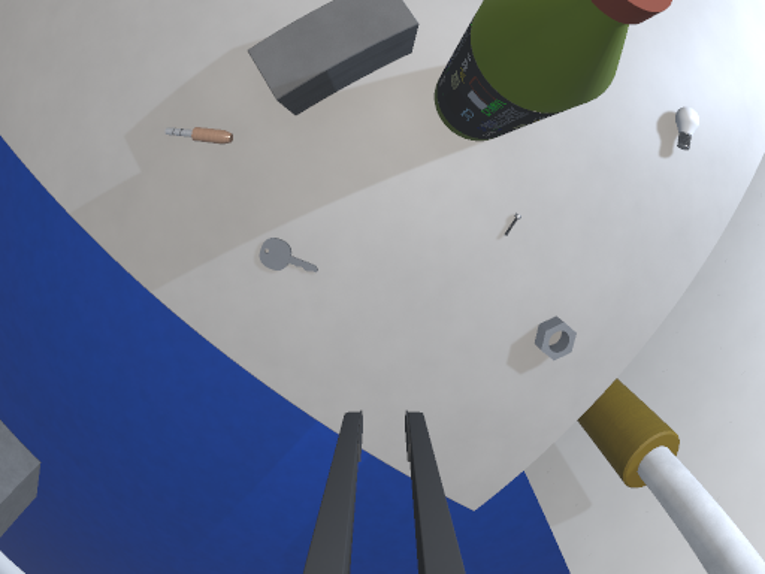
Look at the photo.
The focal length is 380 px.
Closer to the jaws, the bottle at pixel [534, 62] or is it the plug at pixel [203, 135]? the bottle
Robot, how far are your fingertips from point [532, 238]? 9.2 inches
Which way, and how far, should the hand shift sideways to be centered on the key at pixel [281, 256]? left: 3.3 inches
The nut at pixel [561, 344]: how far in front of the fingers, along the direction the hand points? 7.2 inches
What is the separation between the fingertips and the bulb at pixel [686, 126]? 14.5 inches
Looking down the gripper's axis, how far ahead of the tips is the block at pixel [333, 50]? 5.3 inches
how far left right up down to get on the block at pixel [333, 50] left: 1.3 inches and up: 6.6 inches
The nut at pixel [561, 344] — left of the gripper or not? no
